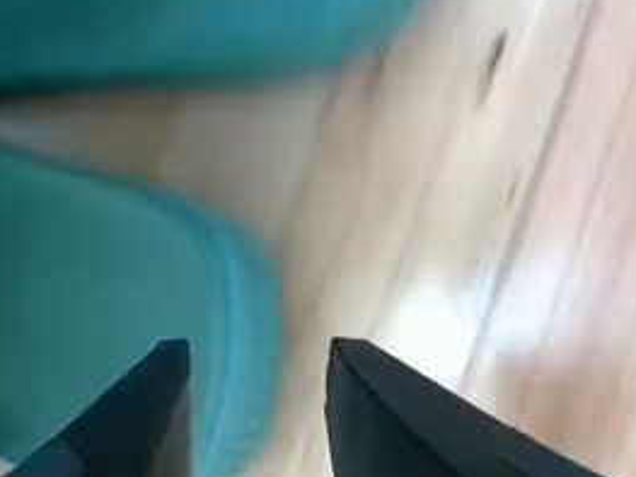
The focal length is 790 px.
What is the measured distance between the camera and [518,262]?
6.54 inches

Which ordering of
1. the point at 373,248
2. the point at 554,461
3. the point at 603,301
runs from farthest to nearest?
the point at 373,248 → the point at 603,301 → the point at 554,461

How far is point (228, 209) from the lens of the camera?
19.7 cm

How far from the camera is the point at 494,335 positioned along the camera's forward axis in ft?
0.547

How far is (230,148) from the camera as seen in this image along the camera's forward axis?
7.79 inches

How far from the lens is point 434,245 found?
0.174m

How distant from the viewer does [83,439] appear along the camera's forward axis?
7.0 cm

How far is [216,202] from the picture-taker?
199 mm

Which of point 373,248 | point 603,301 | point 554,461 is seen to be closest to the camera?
point 554,461

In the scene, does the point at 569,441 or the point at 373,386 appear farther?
the point at 569,441

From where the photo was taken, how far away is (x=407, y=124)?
179 mm

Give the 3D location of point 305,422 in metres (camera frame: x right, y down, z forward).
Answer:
(-0.003, 0.042, 0.183)

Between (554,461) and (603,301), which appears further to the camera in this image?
(603,301)

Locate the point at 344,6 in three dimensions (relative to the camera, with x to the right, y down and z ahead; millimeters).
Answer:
(5, -48, 165)

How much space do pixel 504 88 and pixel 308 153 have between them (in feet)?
0.151

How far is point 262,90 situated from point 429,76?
0.042m

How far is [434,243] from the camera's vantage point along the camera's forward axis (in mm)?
174

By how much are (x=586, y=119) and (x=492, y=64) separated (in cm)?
2.3

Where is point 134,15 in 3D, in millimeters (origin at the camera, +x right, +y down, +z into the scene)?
(-45, -54, 185)

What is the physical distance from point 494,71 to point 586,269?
0.045 m

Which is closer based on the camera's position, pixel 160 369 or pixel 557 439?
pixel 160 369

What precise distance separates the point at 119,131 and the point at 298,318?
76 millimetres

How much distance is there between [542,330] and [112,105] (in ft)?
0.421
